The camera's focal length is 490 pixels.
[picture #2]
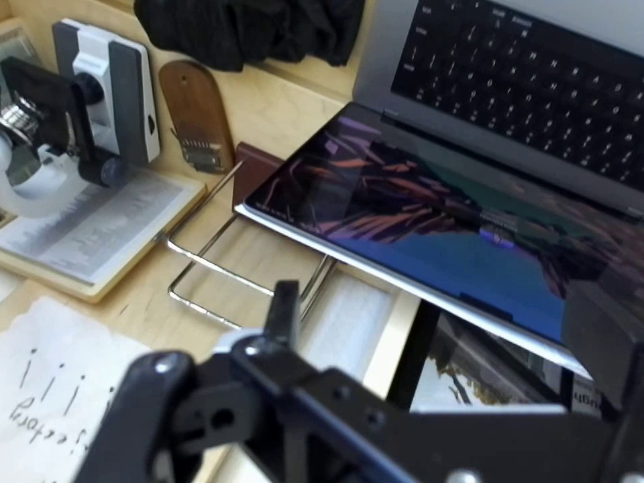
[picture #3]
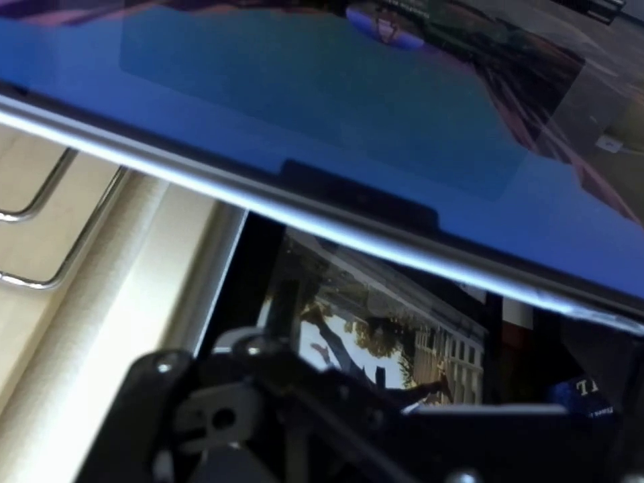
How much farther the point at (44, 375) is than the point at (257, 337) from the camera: 231 mm.
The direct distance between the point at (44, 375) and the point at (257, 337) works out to 299 mm.
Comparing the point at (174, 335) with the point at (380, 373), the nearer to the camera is the point at (174, 335).
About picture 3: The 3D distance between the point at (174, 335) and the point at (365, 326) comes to 130 mm.
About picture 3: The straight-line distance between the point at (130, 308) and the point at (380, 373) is 148 mm.
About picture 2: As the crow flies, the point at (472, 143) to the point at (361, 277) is 260 mm.
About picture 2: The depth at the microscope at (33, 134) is 533 mm.
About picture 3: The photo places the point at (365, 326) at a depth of 258 mm.
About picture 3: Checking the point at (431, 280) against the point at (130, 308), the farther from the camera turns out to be the point at (431, 280).
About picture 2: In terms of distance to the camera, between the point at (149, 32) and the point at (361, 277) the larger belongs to the point at (361, 277).
